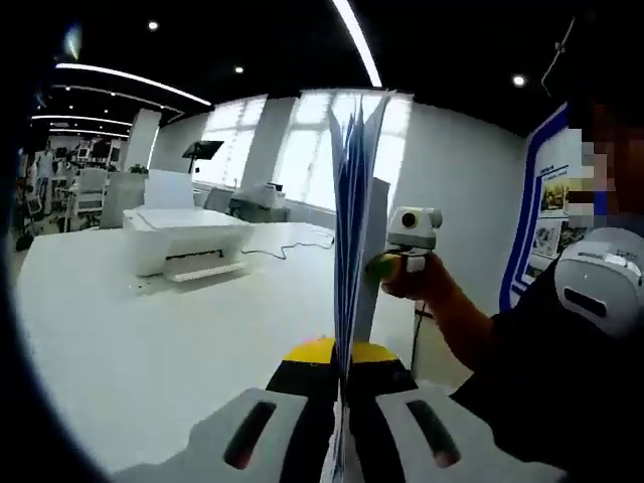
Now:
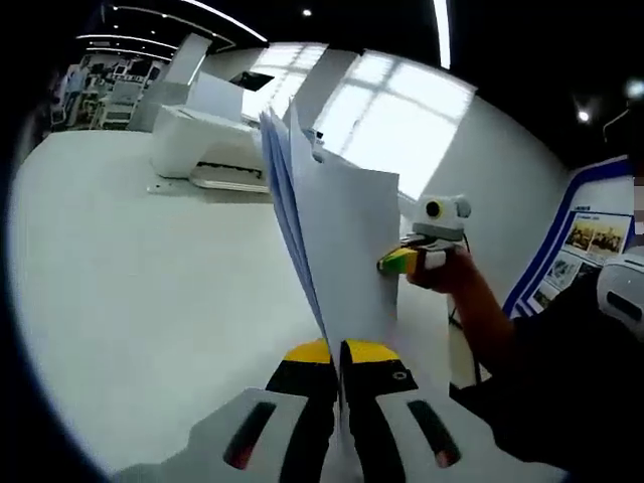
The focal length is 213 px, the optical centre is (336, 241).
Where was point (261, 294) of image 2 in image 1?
[230, 361]
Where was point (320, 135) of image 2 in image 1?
[280, 187]
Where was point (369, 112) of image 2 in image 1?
[320, 152]
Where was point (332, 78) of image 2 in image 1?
[279, 128]
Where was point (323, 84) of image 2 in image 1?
[271, 135]
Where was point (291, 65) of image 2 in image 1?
[238, 124]
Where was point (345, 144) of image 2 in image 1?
[305, 189]
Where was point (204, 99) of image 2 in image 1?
[159, 196]
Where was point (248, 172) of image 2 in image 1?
[210, 254]
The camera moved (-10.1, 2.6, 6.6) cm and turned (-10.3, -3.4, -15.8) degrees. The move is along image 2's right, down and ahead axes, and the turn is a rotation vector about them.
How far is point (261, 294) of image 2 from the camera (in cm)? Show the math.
In image 1: (230, 361)
Lens distortion: too large to triangulate
Depth by eye: about 24.3 cm
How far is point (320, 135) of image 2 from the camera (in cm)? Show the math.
In image 1: (280, 187)
Lens distortion: too large to triangulate
Depth by eye: about 244.1 cm
